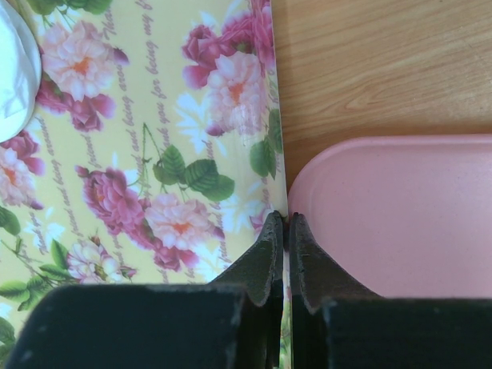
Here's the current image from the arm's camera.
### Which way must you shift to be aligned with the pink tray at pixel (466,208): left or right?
right

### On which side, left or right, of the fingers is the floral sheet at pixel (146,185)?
left

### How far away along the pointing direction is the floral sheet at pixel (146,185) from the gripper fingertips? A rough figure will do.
19 mm

